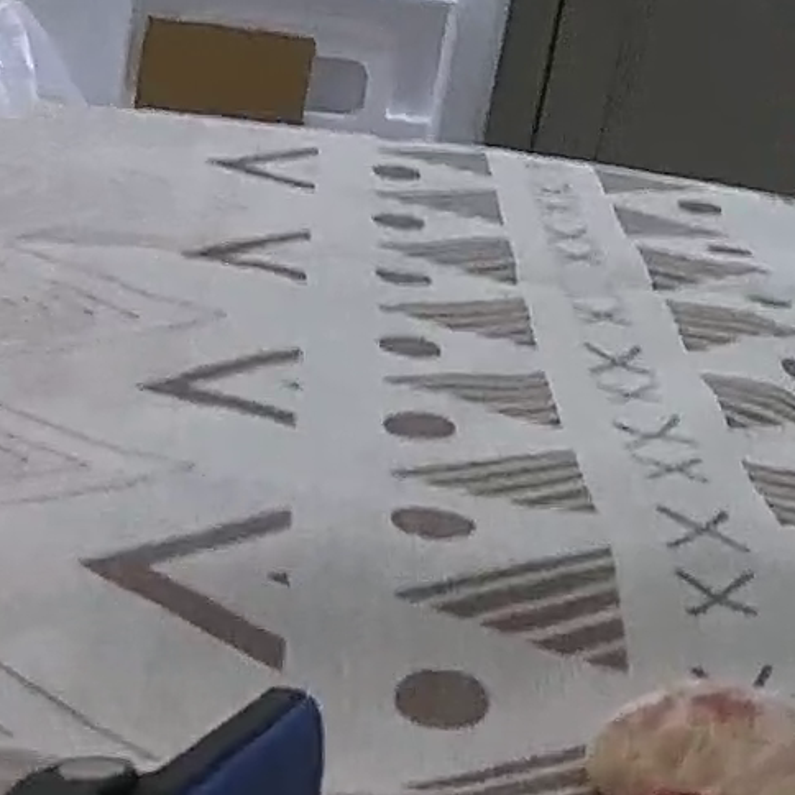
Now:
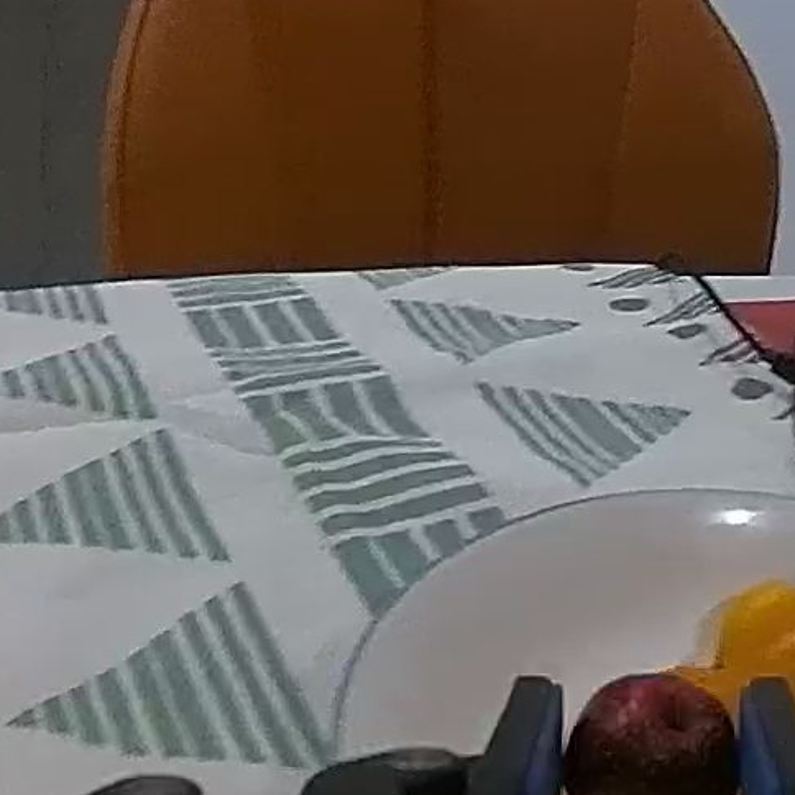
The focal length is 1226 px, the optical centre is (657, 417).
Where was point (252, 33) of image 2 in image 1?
out of view
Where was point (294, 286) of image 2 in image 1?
out of view
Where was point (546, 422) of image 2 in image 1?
out of view
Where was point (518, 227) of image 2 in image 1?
out of view
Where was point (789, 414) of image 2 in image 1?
out of view
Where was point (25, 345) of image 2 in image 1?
out of view
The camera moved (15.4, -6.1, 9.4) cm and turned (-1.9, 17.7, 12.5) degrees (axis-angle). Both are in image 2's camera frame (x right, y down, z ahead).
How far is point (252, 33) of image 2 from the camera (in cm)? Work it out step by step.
Same point in image 1: out of view, so can't triangulate
Estimated depth: about 67.7 cm
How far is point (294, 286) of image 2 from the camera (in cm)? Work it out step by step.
Same point in image 1: out of view, so can't triangulate
Estimated depth: about 50.5 cm
